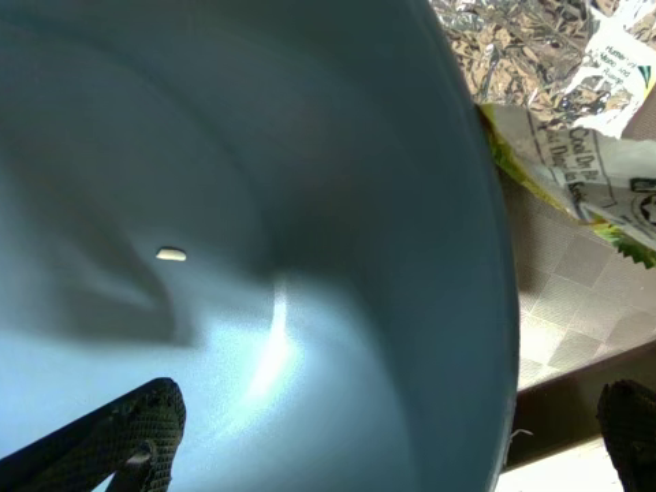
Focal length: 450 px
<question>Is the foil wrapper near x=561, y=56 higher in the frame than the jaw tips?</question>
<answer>yes</answer>
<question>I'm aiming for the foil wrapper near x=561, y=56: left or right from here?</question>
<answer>right</answer>
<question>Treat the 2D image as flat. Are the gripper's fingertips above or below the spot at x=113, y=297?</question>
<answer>below</answer>
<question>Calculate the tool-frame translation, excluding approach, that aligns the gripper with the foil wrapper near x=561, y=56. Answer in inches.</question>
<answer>right: 1.4, up: 2.7</answer>
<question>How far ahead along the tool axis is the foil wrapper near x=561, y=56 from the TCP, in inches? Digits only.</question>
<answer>1.1</answer>
